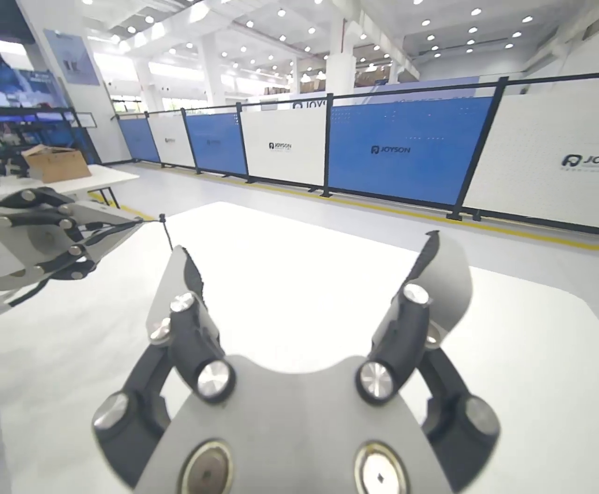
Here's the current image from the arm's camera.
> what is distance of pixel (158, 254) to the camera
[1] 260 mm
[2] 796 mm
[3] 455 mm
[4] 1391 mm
[3] 455 mm
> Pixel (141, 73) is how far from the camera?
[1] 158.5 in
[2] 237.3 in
[1] 158.5 in
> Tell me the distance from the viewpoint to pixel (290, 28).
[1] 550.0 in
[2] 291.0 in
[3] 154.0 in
[3] 154.0 in
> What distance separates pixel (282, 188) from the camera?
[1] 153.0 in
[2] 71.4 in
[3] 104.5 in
[3] 104.5 in
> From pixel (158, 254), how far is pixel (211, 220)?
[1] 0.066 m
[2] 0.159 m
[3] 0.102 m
[2] 0.159 m
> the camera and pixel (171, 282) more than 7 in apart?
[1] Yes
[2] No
[2] No
